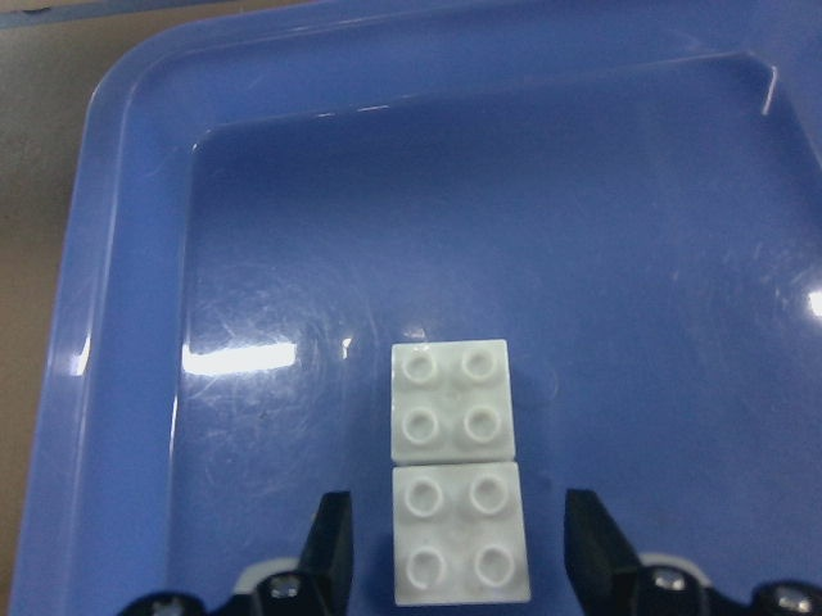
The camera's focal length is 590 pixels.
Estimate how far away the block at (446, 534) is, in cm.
14.8
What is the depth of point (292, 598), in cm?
10.5
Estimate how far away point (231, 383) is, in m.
0.188
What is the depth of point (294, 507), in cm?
17.1
